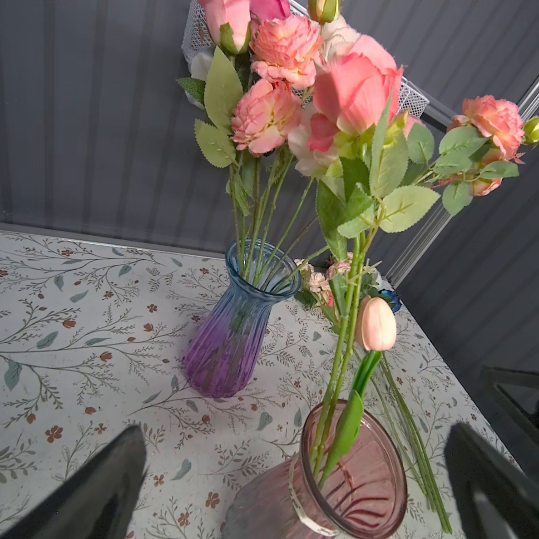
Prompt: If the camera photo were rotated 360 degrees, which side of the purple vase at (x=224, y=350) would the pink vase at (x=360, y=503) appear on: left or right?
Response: right

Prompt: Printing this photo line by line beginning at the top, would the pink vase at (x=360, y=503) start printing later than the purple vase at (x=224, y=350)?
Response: yes

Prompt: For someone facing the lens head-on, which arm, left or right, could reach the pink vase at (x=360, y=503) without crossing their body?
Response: left

